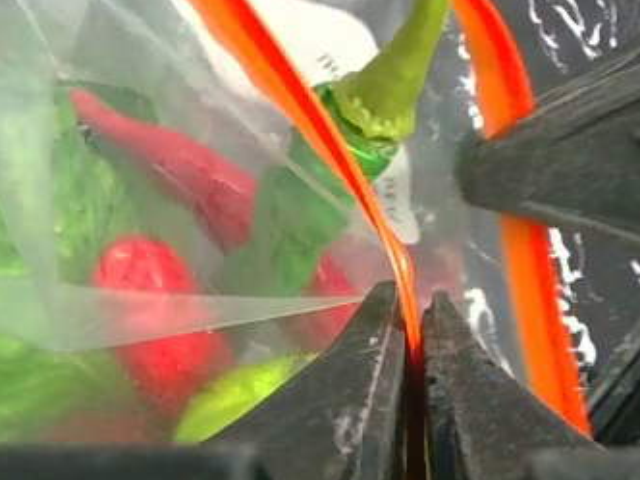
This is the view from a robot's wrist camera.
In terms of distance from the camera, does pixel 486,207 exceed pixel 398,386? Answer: yes
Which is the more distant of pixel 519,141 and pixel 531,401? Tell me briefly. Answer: Farther: pixel 519,141
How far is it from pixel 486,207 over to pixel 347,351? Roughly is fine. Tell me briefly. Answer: 72 mm
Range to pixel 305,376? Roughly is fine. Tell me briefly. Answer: 102 mm, roughly.
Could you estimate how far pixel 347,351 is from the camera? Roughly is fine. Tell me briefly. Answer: Maybe 110 mm.
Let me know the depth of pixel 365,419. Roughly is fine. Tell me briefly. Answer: Somewhere near 89 mm.
